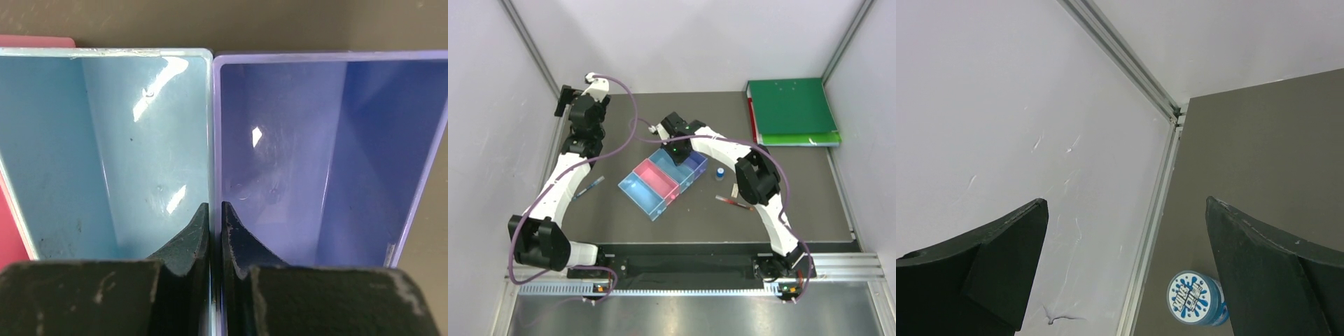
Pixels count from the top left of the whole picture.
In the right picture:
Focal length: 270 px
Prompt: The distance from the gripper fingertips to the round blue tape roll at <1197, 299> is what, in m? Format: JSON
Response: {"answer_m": 0.260}

